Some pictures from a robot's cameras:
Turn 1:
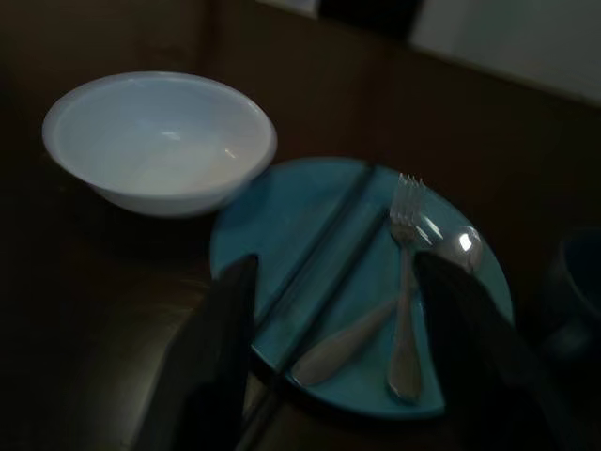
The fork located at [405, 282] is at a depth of 25.1 cm.
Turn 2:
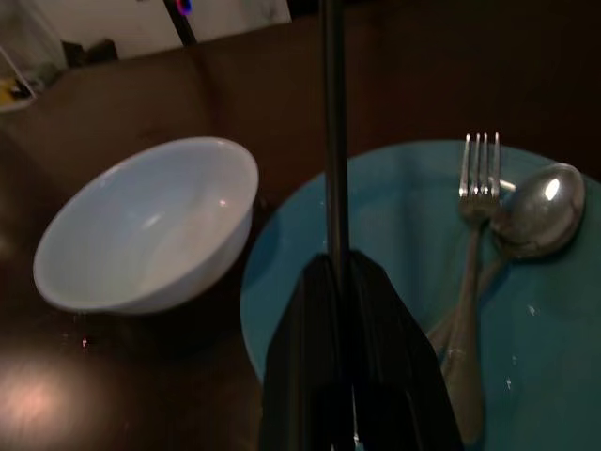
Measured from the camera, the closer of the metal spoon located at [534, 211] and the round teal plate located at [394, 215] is the metal spoon.
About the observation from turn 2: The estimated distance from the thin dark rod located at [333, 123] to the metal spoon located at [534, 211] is 14.1 cm.
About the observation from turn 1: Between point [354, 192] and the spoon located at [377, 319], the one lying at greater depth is point [354, 192].
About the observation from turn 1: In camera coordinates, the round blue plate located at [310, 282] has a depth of 24.3 cm.
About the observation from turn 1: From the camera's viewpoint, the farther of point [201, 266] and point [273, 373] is point [201, 266].
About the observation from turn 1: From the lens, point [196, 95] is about 30.1 cm away.
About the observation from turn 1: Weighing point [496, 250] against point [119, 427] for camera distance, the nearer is point [119, 427].
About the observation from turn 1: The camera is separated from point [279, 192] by 27.7 cm.
